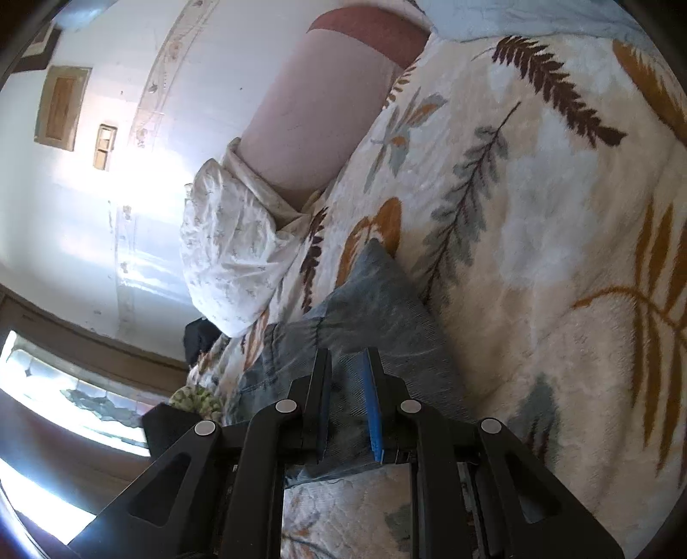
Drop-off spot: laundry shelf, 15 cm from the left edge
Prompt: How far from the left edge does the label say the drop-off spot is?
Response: 15 cm

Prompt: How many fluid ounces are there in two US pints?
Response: Two US pints equal 32 US fluid ounces.

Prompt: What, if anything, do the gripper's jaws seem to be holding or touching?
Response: Apparently a grayish-blue cloth

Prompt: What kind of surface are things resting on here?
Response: They are resting on a soft cream bedspread printed with brown, orange and gray leaves.

Prompt: I need to know which is nearer the camera, the spot at x=396, y=357 or the spot at x=417, y=75.
Response: spot at x=396, y=357

Prompt: Determine whether the spot at x=313, y=410 is located at a distance greater than 43 mm from the camera.
Response: Yes.

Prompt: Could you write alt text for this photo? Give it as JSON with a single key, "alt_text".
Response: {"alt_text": "A black two-jawed gripper reaches toward a folded grayish-blue cloth on a cream bedspread with a leaf pattern."}

Prompt: So how far away from us is the spot at x=381, y=379 in this picture, in millimetres?
Response: 93

Prompt: Please report the distance between the lens and the spot at pixel x=378, y=310. In millimetres, please.
Response: 197

